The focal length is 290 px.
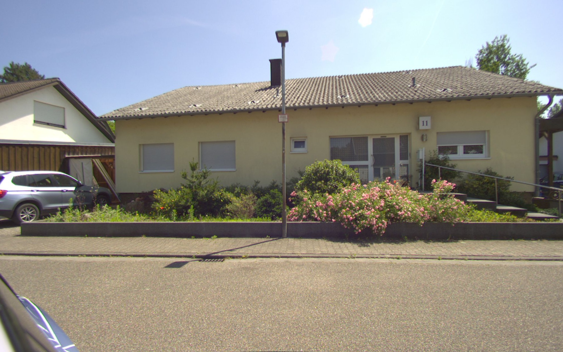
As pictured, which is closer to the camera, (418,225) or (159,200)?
(418,225)

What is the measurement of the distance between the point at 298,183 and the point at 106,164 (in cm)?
1190

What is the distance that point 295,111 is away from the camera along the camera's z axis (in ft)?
37.4

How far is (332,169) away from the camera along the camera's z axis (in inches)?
330

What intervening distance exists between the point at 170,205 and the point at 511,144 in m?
11.5

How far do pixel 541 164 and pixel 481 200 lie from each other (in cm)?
412

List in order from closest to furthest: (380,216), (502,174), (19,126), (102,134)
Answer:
(380,216) → (502,174) → (19,126) → (102,134)

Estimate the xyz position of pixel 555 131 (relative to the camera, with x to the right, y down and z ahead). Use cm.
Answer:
(1027, -155, 1080)

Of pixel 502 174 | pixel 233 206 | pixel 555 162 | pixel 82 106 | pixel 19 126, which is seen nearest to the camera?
pixel 233 206

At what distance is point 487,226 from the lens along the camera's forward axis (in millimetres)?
6791

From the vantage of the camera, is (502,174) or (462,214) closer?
(462,214)

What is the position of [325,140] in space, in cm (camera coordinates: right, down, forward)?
(185, -128, 1114)

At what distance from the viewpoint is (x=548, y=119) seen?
425 inches

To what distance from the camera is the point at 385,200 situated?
266 inches

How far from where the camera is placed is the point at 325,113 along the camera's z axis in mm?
11181

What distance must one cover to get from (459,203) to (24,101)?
19.9 metres

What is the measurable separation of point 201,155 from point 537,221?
35.8ft

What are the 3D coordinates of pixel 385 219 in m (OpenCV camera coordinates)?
(2.48, 0.99, 6.71)

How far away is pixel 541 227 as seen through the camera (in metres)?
6.73

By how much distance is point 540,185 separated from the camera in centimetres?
966

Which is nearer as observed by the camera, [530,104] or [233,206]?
[233,206]

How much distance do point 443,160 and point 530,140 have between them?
2.96 m

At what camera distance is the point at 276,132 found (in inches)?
453
